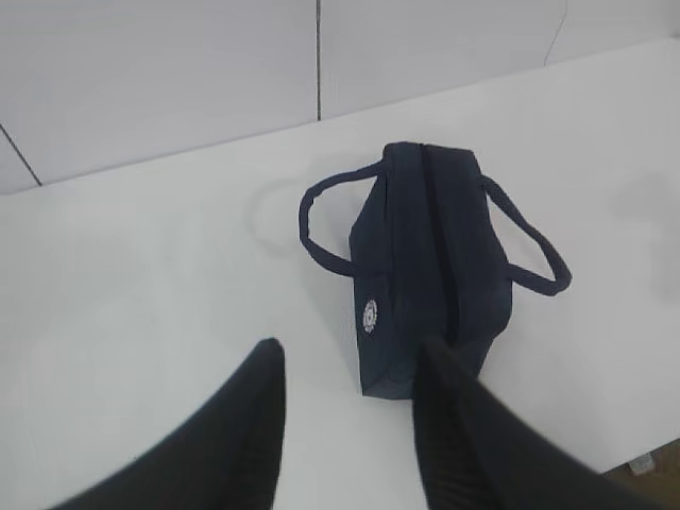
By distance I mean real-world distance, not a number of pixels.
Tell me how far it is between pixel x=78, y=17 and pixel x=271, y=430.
61.9 centimeters

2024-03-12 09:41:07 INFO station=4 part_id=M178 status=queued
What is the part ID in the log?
The part ID in the log is M178.

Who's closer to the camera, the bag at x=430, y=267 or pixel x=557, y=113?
The bag at x=430, y=267

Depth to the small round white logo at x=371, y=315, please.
53.6 centimeters

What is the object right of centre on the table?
It is a dark navy bag with two loop handles.

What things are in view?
Dark bag, white table, gripper fingers

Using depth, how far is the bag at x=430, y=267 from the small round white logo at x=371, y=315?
9.8 centimeters

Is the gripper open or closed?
It is open.

